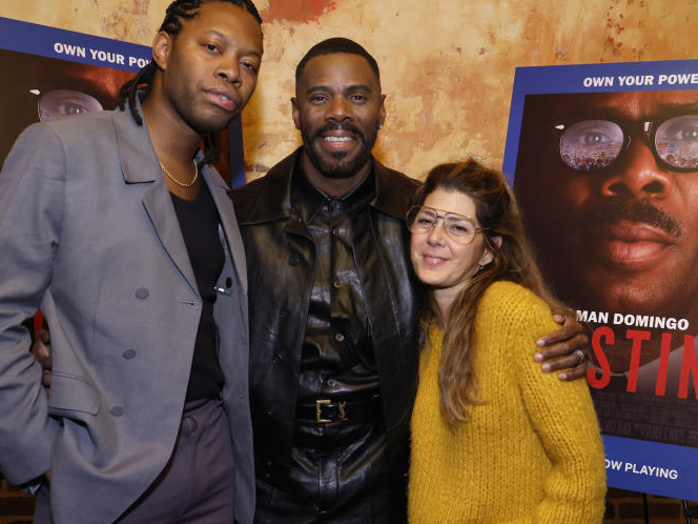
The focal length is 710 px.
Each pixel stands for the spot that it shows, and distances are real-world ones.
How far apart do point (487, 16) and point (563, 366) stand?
190cm

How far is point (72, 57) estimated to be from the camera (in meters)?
2.29

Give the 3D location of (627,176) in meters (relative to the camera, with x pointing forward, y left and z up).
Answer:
(2.32, -0.90, 0.28)

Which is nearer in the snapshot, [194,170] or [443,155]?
[194,170]

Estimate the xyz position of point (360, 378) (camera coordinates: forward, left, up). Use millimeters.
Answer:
(2020, -32, -331)

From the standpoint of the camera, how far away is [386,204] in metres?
2.17

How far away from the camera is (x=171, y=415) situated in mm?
1570

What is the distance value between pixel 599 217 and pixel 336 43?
101 cm

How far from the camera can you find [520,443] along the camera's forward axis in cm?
165

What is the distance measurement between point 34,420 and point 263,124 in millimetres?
1778

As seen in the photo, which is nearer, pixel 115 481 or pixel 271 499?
pixel 115 481

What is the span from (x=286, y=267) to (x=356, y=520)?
2.43 ft

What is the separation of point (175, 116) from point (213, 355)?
599mm

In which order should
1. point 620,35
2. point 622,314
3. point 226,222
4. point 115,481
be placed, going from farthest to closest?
point 620,35
point 622,314
point 226,222
point 115,481

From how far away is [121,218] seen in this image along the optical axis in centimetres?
159

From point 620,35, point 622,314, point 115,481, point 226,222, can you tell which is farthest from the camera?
point 620,35

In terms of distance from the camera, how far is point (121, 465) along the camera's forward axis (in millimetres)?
1500

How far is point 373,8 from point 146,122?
59.3 inches

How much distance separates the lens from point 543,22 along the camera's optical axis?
9.98 feet

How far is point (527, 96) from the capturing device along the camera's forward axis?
253cm

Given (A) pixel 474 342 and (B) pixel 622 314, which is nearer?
(A) pixel 474 342

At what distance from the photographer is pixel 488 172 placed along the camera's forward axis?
1.88 m

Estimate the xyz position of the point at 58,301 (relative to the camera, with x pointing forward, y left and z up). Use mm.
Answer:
(1572, 638, -87)
